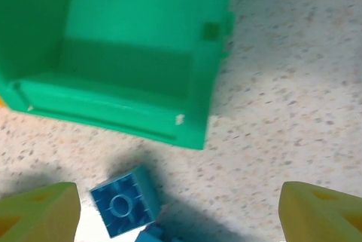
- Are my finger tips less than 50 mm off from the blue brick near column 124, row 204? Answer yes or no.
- no
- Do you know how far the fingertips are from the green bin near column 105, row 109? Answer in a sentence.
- The green bin near column 105, row 109 sits 7.8 cm from the gripper's fingertips.
